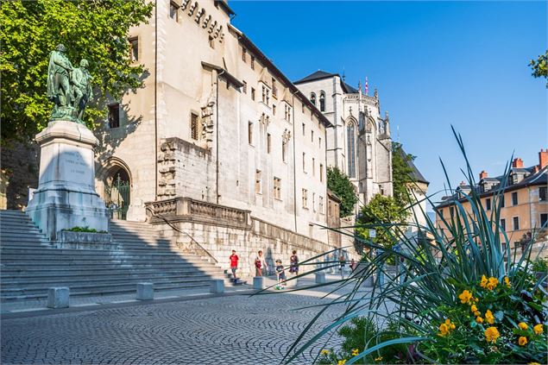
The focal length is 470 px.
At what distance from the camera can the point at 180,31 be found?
100 feet

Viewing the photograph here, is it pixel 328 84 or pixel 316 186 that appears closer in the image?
pixel 316 186

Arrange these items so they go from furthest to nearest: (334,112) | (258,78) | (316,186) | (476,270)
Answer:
1. (334,112)
2. (316,186)
3. (258,78)
4. (476,270)

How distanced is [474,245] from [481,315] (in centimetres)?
59

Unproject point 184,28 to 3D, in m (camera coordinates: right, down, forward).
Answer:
(-5.86, -10.09, 30.98)

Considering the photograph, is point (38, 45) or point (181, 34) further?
point (181, 34)

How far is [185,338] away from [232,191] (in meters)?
26.0

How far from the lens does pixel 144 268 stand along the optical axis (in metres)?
18.5

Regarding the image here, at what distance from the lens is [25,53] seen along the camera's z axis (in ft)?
70.3

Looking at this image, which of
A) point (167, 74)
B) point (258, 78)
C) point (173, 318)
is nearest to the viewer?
point (173, 318)

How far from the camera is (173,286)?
1783 cm

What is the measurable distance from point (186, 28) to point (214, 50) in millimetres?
3856

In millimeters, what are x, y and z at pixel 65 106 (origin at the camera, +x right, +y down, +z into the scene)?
(-8286, -3013, 18812)

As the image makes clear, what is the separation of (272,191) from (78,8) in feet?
72.8

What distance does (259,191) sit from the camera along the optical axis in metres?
39.0

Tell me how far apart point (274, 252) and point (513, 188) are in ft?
131

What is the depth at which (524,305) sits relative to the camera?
327cm

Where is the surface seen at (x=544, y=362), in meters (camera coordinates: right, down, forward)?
(1.61, 1.07, 2.82)

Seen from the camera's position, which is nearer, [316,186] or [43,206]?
[43,206]

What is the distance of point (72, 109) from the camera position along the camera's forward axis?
62.1ft

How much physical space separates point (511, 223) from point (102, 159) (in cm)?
4983

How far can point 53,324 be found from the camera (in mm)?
9148

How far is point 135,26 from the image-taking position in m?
28.7
